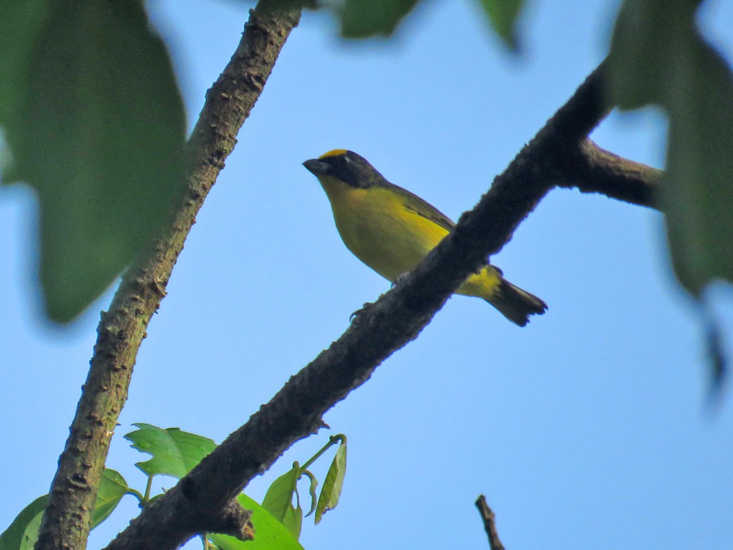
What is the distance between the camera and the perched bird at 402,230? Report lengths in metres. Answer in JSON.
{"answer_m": 0.425}
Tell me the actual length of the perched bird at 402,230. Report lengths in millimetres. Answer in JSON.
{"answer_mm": 100}
